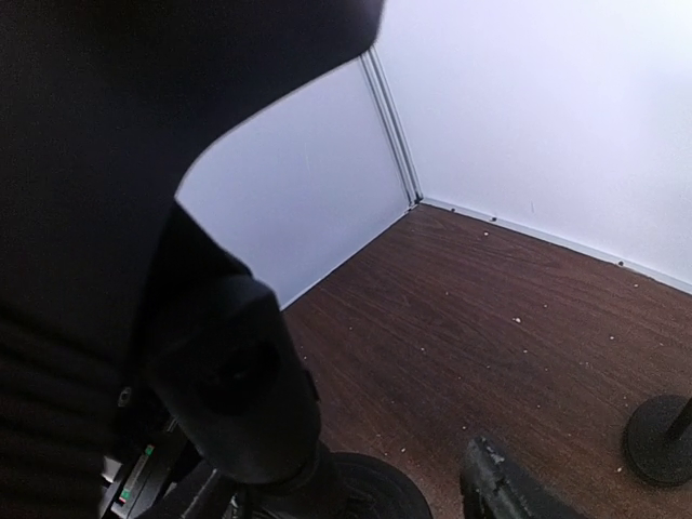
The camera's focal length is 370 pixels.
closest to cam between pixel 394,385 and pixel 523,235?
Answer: Pixel 394,385.
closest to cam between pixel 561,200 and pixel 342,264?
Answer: Pixel 561,200.
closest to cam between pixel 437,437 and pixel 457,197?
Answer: Pixel 437,437.
